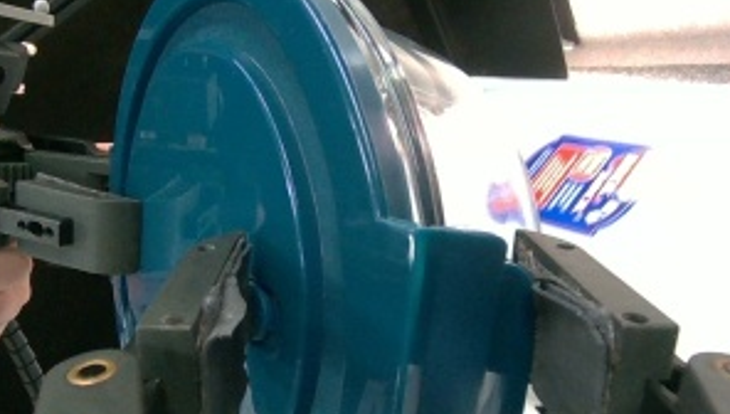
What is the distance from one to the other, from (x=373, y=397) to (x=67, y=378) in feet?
0.151

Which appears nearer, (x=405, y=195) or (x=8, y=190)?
(x=405, y=195)

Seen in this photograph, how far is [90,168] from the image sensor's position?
21.6cm

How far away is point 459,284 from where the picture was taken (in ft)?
0.272

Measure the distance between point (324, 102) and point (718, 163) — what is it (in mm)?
477

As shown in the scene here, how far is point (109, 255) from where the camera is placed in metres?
0.167

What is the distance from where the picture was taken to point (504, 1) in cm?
132.0

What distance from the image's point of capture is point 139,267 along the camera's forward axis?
0.189 meters

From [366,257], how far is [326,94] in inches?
1.16

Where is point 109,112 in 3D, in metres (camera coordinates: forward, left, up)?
(1.124, 0.544, 0.202)

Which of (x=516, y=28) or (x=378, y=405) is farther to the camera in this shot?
(x=516, y=28)

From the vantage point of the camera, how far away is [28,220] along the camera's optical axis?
0.151 metres

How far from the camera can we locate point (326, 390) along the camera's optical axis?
0.100 meters

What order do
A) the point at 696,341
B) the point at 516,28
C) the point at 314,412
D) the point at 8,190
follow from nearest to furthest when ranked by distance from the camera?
the point at 314,412 < the point at 8,190 < the point at 696,341 < the point at 516,28

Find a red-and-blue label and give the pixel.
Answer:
(583,181)

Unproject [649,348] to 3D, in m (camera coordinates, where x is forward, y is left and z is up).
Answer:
(0.075, -0.039, -0.020)

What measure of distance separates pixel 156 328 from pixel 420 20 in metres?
1.513

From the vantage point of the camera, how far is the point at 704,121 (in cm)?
49.6
